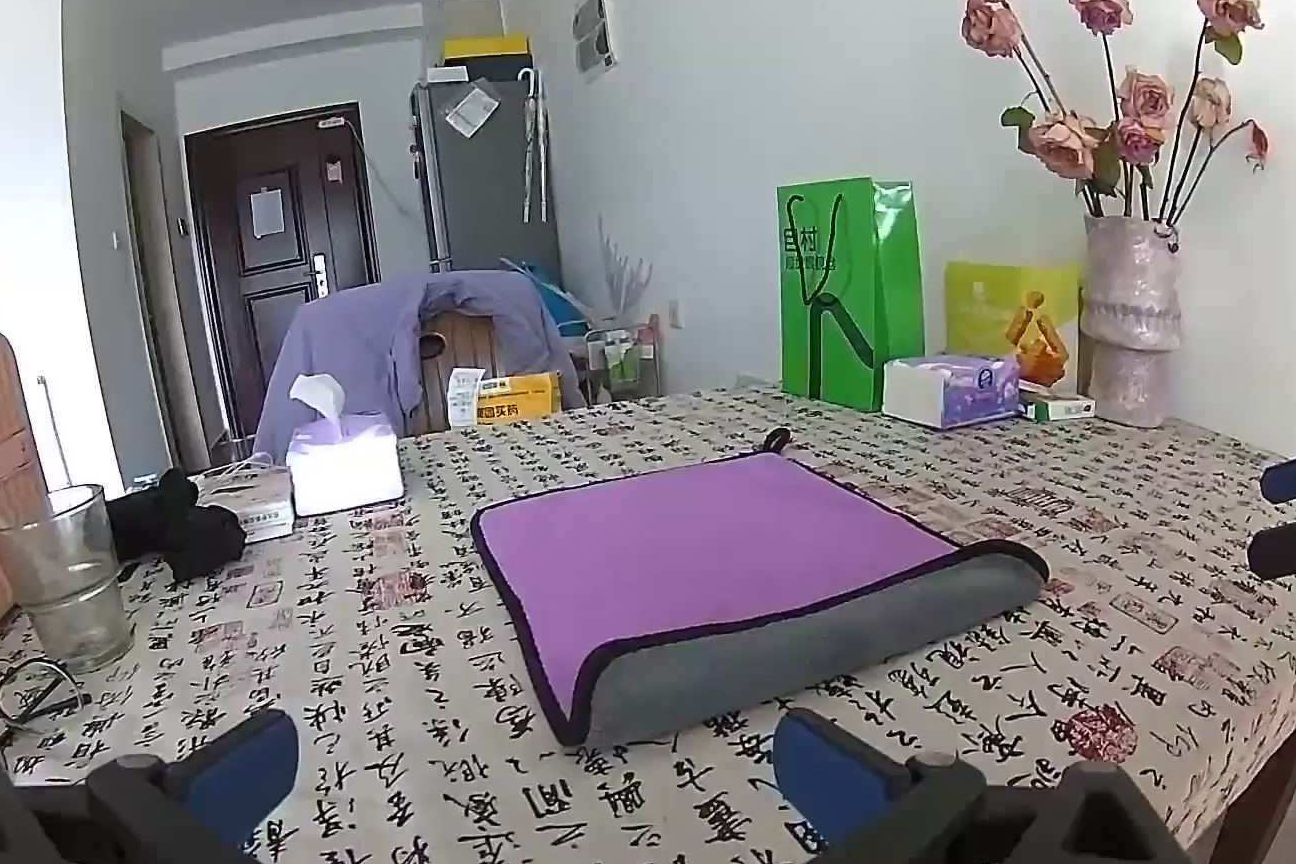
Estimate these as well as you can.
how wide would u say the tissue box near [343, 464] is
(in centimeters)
10.0

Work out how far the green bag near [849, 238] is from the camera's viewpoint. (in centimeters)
77.0

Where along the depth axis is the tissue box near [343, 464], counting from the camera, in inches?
25.9

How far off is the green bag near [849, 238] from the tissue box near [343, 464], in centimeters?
61.6

